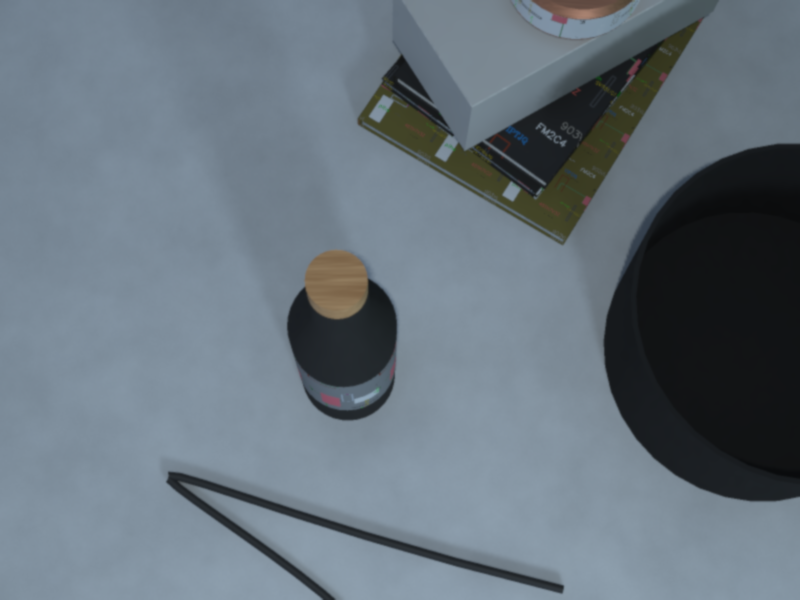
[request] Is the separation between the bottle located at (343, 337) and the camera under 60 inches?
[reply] Yes
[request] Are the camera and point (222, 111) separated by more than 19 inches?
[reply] Yes
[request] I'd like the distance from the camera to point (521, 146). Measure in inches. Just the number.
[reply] 33.7
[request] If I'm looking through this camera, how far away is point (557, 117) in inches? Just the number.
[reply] 33.9
